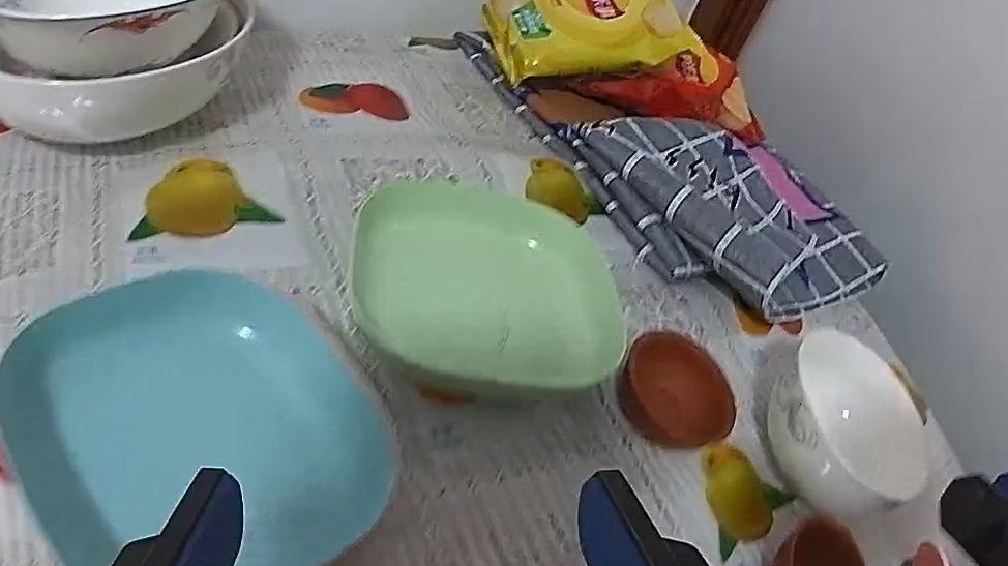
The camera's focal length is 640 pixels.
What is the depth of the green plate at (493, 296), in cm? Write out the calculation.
True size ≈ 14.4 cm
Edges: (351, 289), (615, 289)
Apparent size = 615 - 351 = 264 px
Depth = focal length × true size / apparent size = 640 × 14.4 / 264 = 34.9 cm
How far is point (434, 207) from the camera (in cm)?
37.4
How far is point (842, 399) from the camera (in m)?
0.344
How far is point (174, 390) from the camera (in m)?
0.254
